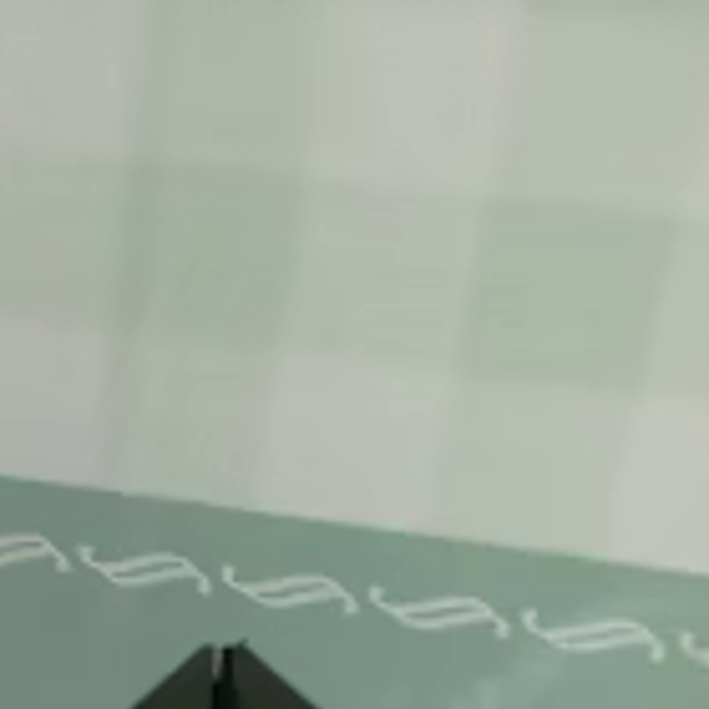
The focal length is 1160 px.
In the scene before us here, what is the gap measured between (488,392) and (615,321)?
3.3 cm

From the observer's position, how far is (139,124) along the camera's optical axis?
0.277 meters

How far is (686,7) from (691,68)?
1.3 centimetres

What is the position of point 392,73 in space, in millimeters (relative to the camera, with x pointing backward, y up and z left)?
(-273, 64, -8)

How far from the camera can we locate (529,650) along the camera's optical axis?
298mm

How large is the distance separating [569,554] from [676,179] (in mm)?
91

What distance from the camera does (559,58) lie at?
0.271 m

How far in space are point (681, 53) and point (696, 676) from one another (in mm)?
148

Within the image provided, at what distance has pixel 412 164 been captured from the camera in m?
0.276

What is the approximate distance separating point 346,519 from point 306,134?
0.095 metres

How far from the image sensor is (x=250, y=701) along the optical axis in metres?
0.164

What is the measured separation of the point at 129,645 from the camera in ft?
0.990

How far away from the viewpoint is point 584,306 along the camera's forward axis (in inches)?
11.00

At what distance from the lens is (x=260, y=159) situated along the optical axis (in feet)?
0.910

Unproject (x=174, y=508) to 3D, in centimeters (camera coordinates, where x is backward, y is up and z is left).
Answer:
(-29.4, -4.0, 4.6)

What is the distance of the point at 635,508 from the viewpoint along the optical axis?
0.288m

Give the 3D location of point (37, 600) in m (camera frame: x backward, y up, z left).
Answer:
(-0.301, -0.066, 0.085)
